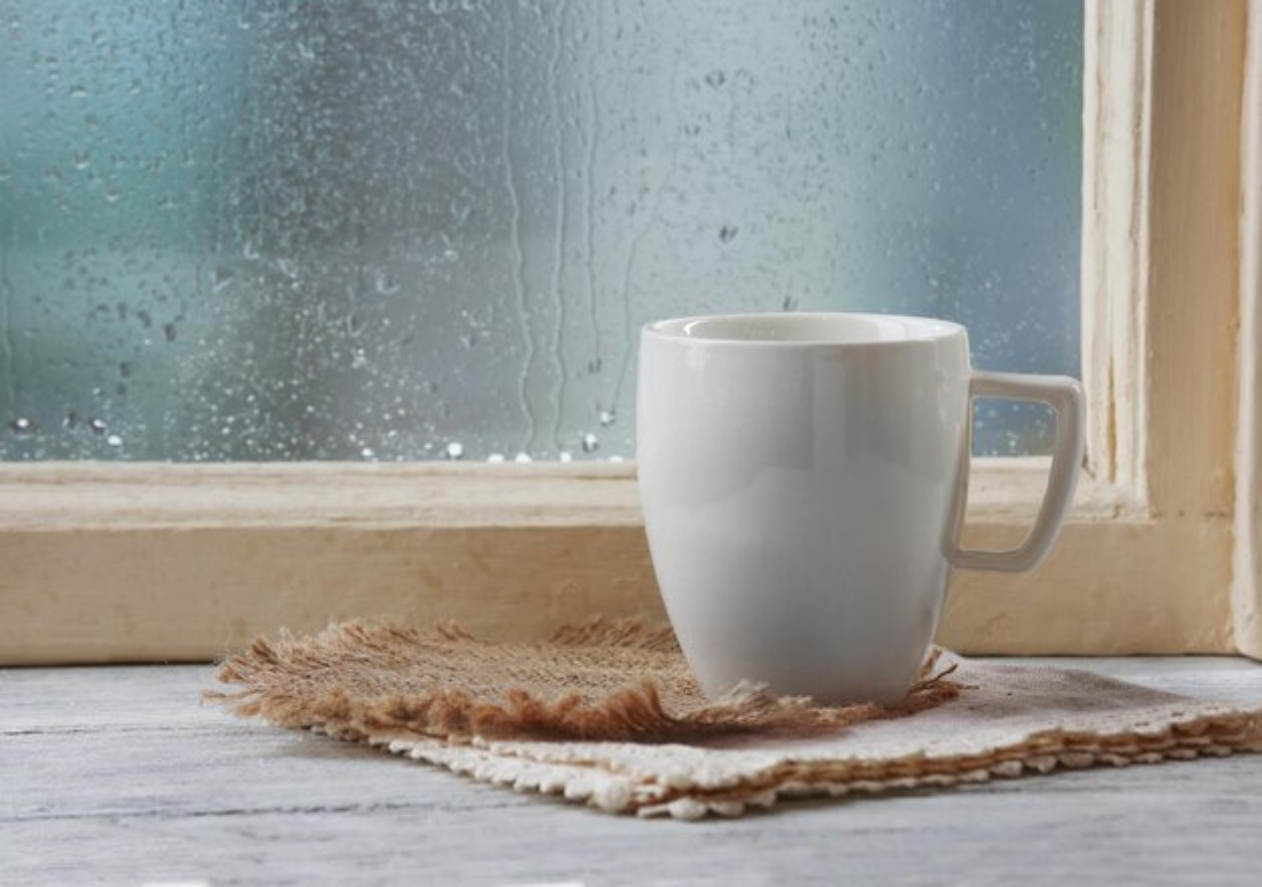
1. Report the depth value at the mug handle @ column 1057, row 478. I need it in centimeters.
Approx. 68.6 cm
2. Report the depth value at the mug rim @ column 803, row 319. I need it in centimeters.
Approx. 71.7 cm
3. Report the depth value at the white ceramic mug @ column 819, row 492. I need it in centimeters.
Approx. 65.3 cm
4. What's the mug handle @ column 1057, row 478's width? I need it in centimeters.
Approx. 3.1 cm
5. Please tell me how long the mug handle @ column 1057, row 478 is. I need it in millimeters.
Approx. 53 mm
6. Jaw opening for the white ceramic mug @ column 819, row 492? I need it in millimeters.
Approx. 100 mm
